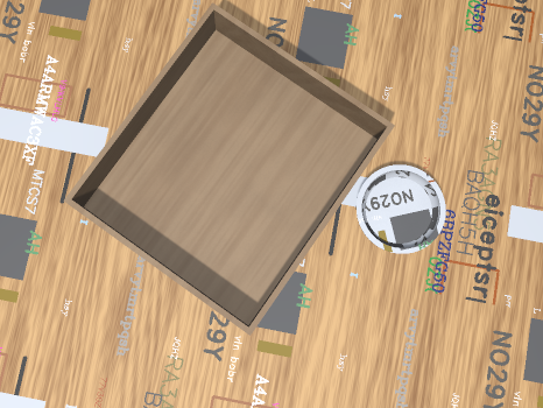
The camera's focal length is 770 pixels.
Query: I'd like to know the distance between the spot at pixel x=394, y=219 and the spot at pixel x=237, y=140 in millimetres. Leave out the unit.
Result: 107
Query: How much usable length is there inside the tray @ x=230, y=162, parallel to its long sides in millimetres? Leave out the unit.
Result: 138
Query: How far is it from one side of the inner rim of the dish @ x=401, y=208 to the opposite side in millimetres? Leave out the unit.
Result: 47
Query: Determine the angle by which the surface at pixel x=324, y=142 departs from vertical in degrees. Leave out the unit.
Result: 90
